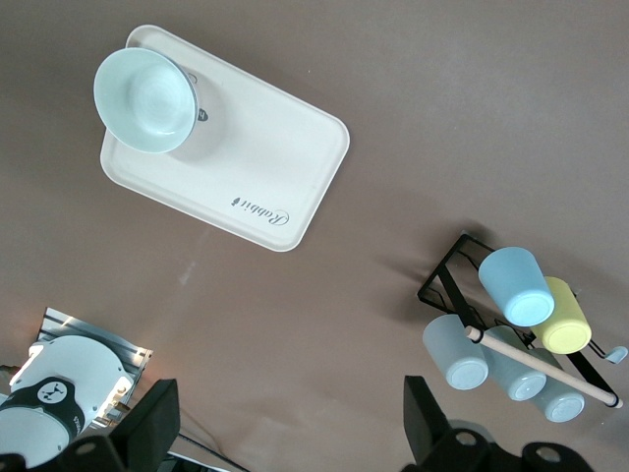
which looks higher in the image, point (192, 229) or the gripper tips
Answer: point (192, 229)
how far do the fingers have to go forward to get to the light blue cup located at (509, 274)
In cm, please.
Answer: 30.2
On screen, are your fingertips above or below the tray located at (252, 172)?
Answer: below
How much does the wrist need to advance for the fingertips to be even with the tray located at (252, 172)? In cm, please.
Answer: 39.2
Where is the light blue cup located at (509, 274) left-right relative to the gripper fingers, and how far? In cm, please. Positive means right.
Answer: 24.6
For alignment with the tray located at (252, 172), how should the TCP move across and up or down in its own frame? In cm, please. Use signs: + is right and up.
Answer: -8.4, 12.5
